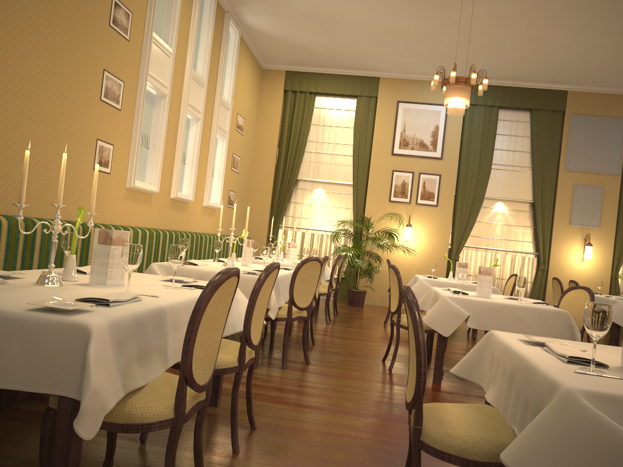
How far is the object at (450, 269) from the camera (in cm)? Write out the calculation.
Endpoints: (447, 253), (450, 278)
Actual size ≈ 35.8 cm
Size in the image = √((450 - 447)² + (278 - 253)²) = 25 px
Focal length ≈ 540 px
Distance = focal length · actual size / size in the image = 540 · 35.8 / 25 = 773.3 cm
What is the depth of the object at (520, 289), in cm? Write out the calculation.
Endpoints: (521, 276), (519, 301)
Actual size ≈ 21.7 cm
Size in the image = √((521 - 519)² + (301 - 276)²) = 25 px
Distance = focal length · actual size / size in the image = 540 · 21.7 / 25 = 468.7 cm
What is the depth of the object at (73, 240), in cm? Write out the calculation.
Endpoints: (83, 206), (63, 280)
Actual size ≈ 38.8 cm
Size in the image = √((83 - 63)² + (280 - 206)²) = 77 px
Distance = focal length · actual size / size in the image = 540 · 38.8 / 77 = 272.1 cm
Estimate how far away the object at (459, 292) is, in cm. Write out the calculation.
Endpoints: (451, 291), (468, 293)
Actual size ≈ 15.6 cm
Size in the image = √((468 - 451)² + (293 - 291)²) = 17 px
Distance = focal length · actual size / size in the image = 540 · 15.6 / 17 = 495.5 cm
